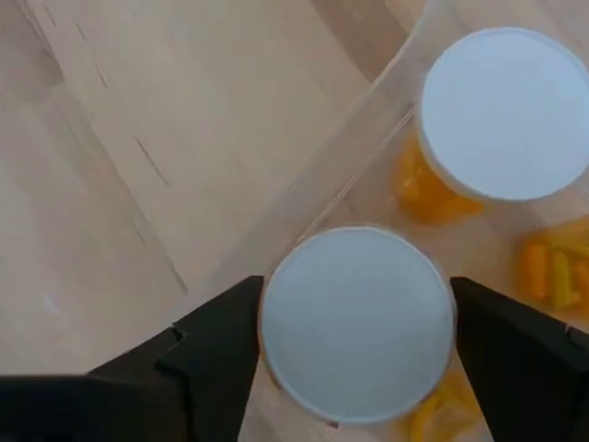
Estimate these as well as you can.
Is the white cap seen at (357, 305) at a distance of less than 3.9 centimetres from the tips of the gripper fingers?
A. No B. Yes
B. Yes
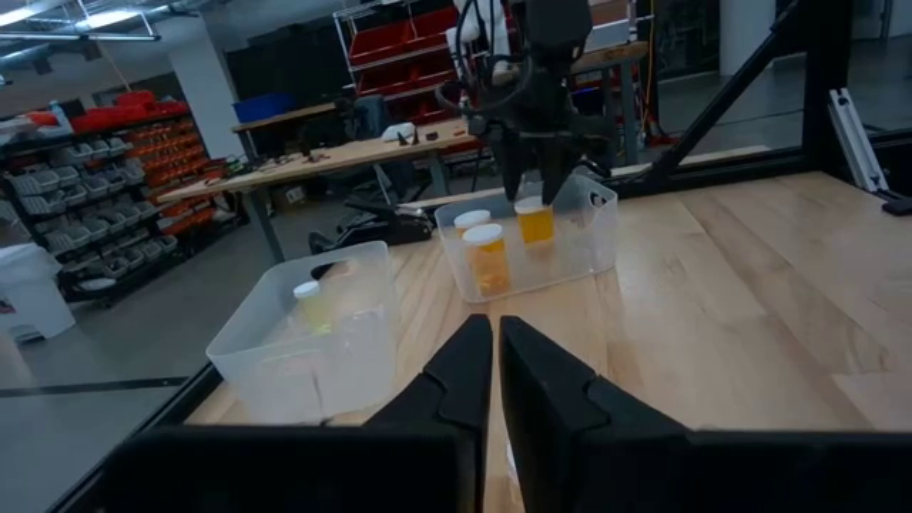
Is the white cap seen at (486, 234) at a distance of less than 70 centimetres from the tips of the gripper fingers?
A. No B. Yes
B. Yes
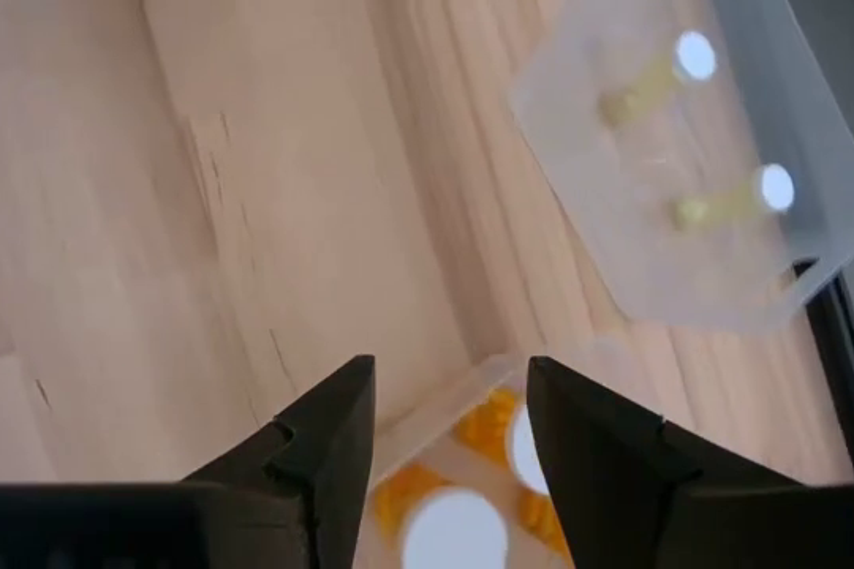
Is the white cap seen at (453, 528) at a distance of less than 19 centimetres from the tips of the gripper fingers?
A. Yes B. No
A. Yes
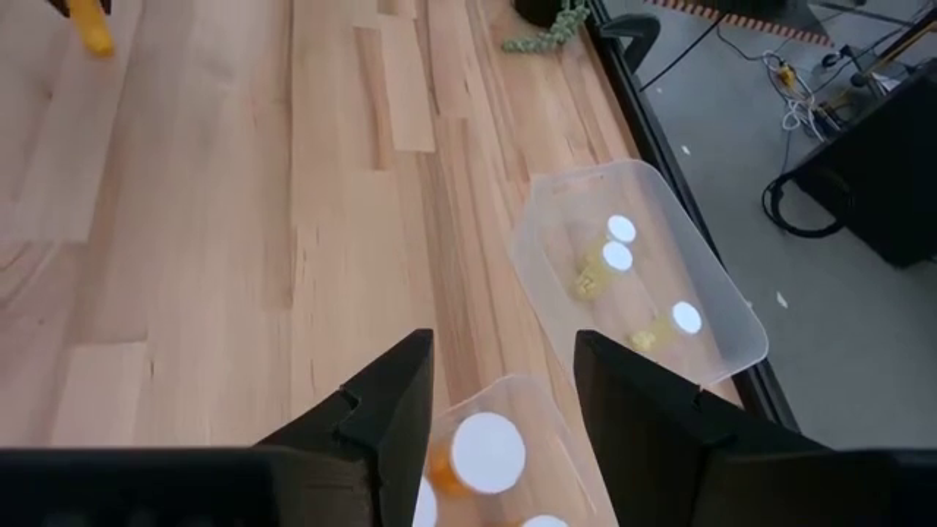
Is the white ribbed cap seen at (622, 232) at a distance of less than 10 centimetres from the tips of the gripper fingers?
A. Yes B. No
B. No
